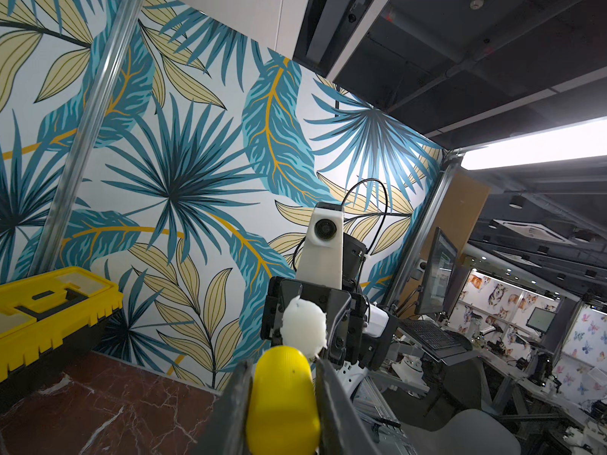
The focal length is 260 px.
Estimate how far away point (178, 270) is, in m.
0.783
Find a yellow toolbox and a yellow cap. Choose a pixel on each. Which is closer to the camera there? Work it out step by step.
Yellow toolbox: pixel (0, 337), depth ≈ 43.1 cm
Yellow cap: pixel (284, 425), depth ≈ 6.9 cm
Depths: 6.9 < 43.1
Closer to the camera: yellow cap
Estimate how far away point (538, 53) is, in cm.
217.1
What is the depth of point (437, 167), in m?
0.847
